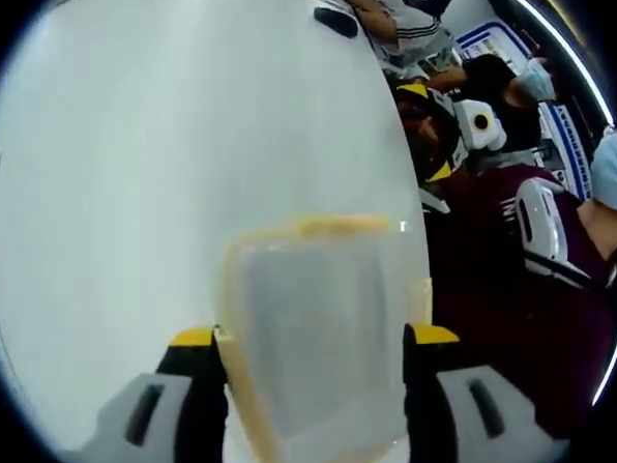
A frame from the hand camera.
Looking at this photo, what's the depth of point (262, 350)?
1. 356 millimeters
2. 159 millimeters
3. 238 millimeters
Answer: 2.
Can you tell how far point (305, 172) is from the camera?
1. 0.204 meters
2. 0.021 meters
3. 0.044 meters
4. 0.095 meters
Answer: 1.
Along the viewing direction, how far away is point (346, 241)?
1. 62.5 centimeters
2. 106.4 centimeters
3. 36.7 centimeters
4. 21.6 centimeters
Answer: 4.
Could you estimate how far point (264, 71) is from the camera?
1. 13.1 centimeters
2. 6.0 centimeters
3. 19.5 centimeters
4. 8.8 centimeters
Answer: 3.
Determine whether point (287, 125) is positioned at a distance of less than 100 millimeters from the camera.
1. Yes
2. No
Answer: 2.
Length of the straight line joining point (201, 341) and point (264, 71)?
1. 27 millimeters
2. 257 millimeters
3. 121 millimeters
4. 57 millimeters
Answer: 2.
